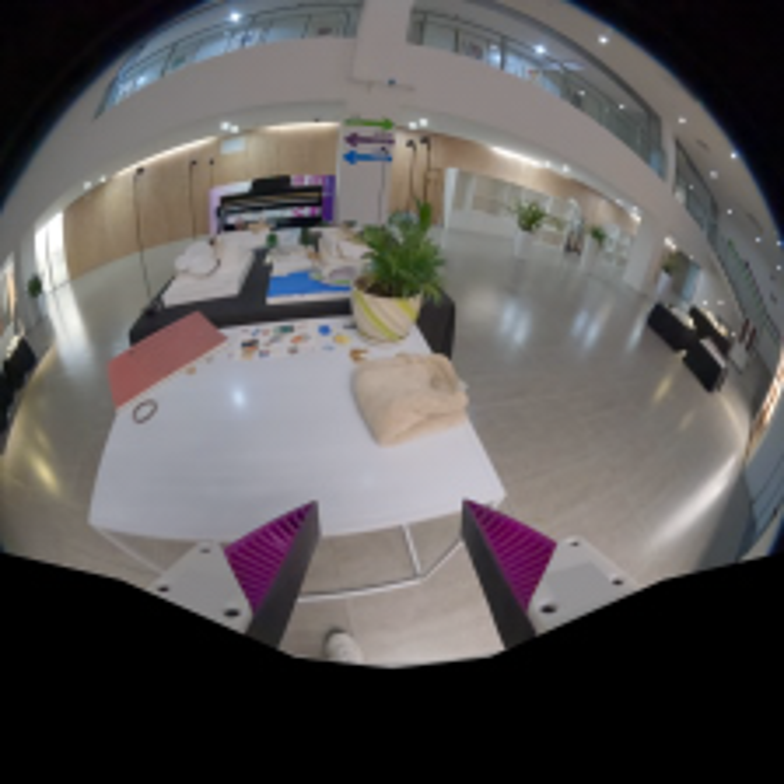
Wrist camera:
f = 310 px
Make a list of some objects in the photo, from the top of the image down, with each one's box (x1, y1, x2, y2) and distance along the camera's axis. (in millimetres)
potted green plant: [350, 200, 444, 343]; 637 mm
potted green plant: [511, 200, 550, 259]; 4165 mm
potted green plant: [581, 224, 606, 270]; 4727 mm
black sofa: [130, 248, 455, 357]; 1095 mm
blue mat: [266, 270, 350, 301]; 999 mm
red rectangular mat: [108, 312, 228, 410]; 630 mm
beige folded cloth: [354, 354, 469, 444]; 560 mm

